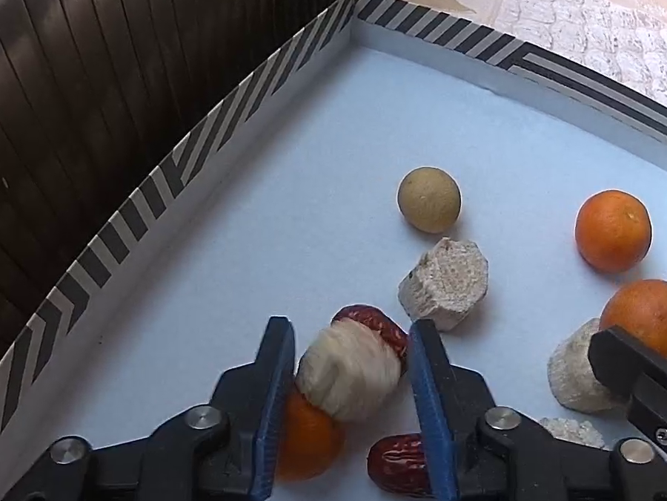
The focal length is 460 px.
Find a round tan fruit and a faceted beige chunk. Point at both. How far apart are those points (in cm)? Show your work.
Round tan fruit: at (428, 200), depth ≈ 16.5 cm
Faceted beige chunk: at (446, 285), depth ≈ 14.6 cm
Gap across the image ≈ 2.9 cm
Depth gap = 16.5 - 14.6 = 1.9 cm
Straight-line distance = √(gap across the image² + depth gap²) = √(2.9² + 1.9²) = 3.5 cm
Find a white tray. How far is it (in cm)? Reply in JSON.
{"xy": [177, 185], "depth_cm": 15.9}
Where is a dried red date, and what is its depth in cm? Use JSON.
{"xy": [401, 467], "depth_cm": 11.4}
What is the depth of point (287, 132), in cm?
20.8
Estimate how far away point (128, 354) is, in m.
0.145
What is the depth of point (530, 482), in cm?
6.1
